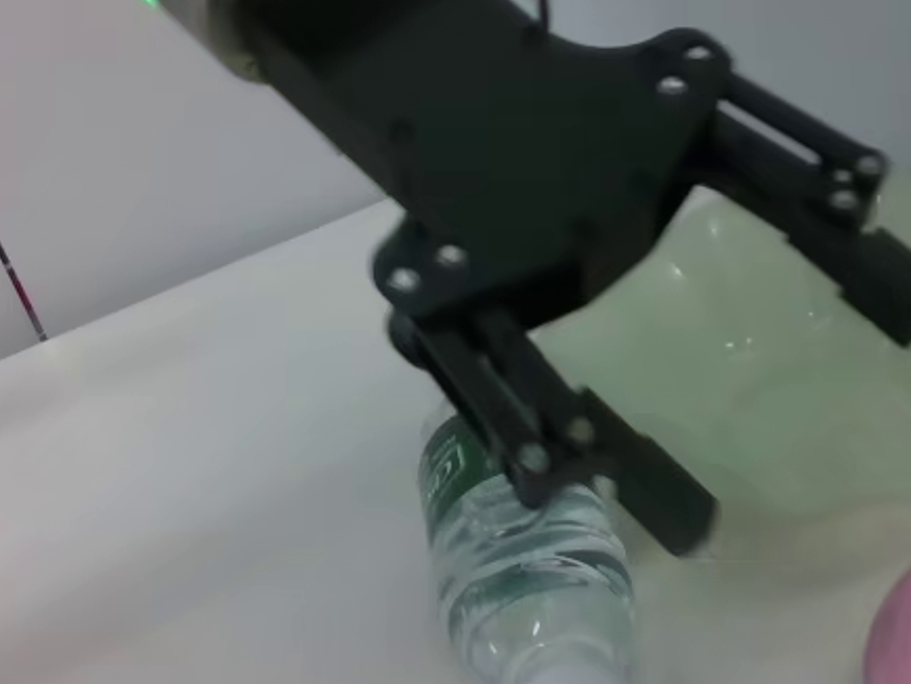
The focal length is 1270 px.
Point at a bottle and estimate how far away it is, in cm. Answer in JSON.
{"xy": [534, 582], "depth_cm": 36.2}
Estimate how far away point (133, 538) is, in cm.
55.1
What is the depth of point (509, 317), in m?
0.248
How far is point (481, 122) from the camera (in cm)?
26.2
